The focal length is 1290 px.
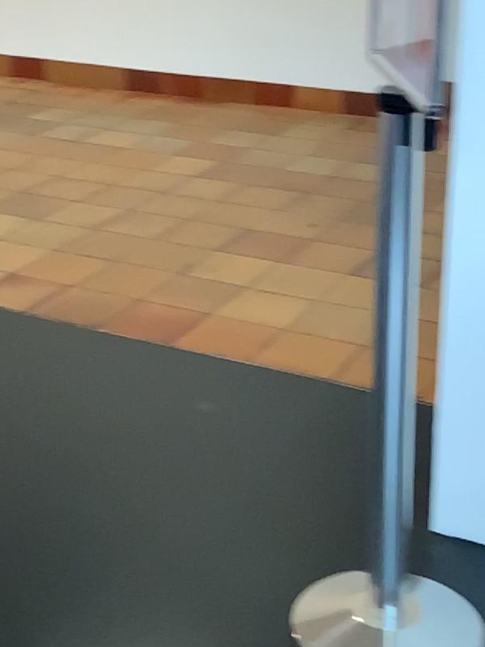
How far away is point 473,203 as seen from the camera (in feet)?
8.24

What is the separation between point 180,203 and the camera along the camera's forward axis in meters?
4.87

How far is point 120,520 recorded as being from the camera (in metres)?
2.84

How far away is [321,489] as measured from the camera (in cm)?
299

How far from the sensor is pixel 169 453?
10.2ft

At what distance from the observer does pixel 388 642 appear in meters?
2.37

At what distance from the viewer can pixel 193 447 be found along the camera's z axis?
3.15m

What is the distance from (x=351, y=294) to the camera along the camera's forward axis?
13.3 ft
